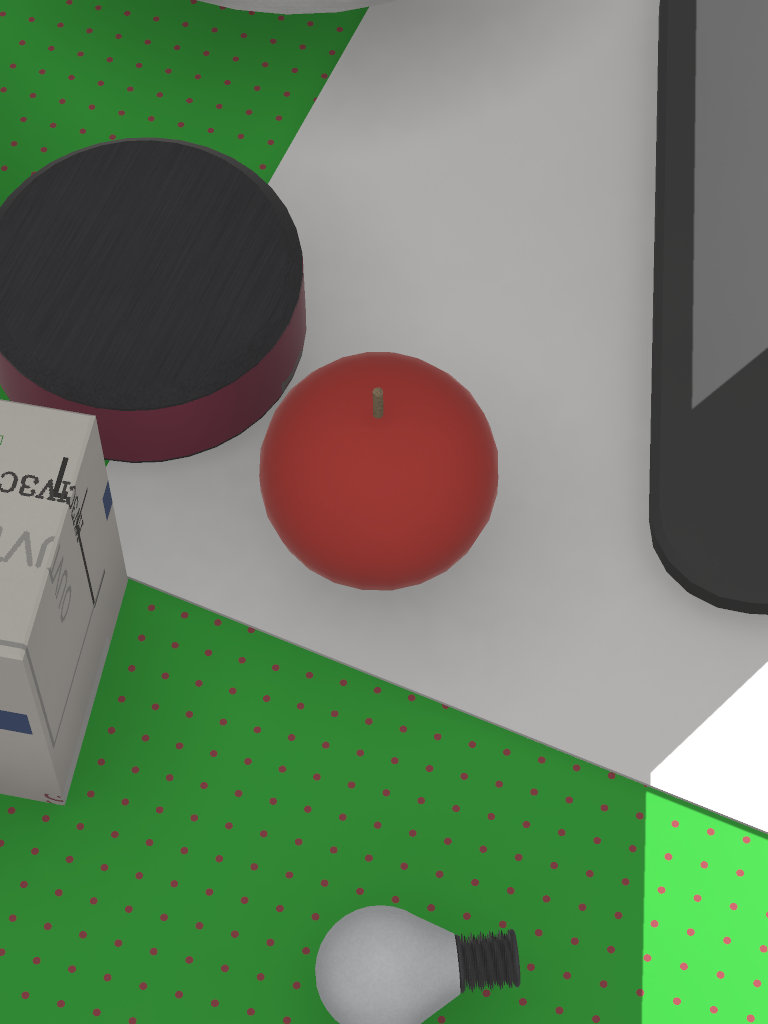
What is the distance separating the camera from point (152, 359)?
2.167 feet

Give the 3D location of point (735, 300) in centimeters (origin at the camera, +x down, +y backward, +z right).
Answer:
(-5.6, -69.8, 9.4)

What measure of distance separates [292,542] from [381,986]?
0.376ft

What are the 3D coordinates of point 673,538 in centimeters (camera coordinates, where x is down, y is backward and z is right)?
(0.7, -66.3, 7.3)

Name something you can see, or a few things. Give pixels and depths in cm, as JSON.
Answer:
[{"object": "can", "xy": [150, 295], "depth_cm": 67.0}]

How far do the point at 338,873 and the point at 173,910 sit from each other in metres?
0.041

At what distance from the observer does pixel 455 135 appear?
73.8cm

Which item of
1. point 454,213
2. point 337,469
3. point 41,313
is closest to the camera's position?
point 337,469

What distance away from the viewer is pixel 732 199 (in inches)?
28.11

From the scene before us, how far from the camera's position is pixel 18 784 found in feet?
2.079

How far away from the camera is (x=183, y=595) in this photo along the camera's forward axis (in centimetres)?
66.7

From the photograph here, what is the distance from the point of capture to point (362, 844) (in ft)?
2.085

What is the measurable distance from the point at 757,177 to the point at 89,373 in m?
0.195

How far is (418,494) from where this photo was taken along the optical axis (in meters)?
0.626

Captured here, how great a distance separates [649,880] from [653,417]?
0.125m

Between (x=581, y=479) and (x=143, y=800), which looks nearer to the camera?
(x=143, y=800)

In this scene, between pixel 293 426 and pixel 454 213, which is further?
pixel 454 213

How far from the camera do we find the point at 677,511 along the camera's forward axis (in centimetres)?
66.7
